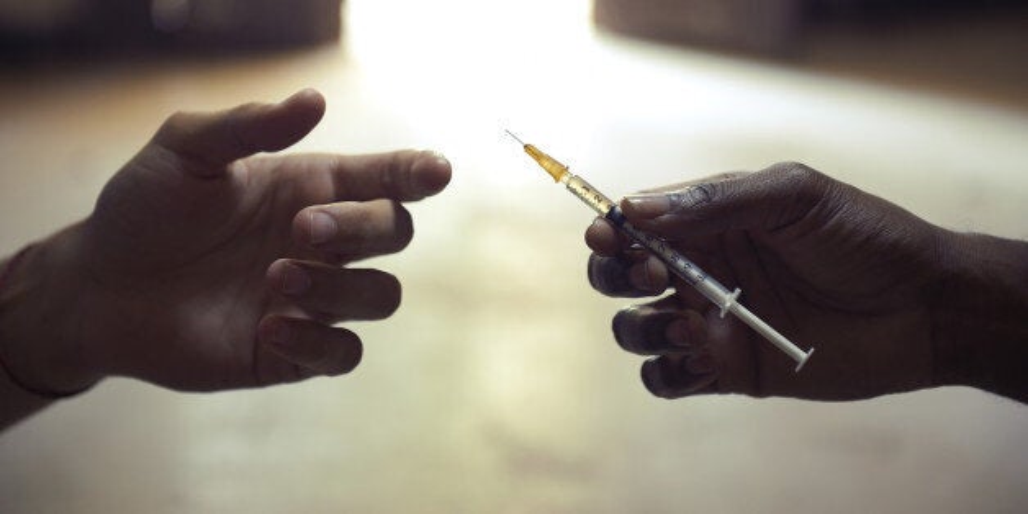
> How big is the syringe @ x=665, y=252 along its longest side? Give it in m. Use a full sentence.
The estimate for the length of the syringe @ x=665, y=252 is 0.130 m.
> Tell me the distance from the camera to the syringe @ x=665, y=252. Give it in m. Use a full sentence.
The camera sees the syringe @ x=665, y=252 at a depth of 0.468 m.
